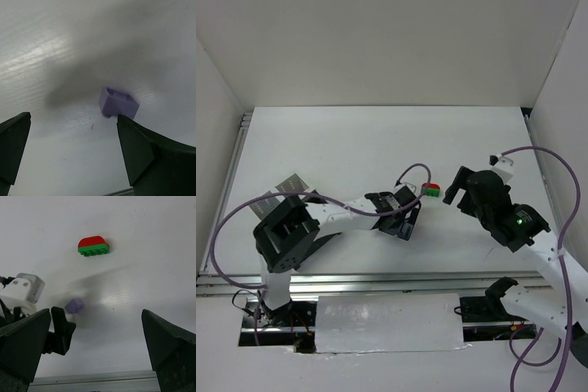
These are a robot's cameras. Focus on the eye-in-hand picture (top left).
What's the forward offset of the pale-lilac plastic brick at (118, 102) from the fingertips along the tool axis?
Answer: 0.5 inches.
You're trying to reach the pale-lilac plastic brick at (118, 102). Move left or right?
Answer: Right.
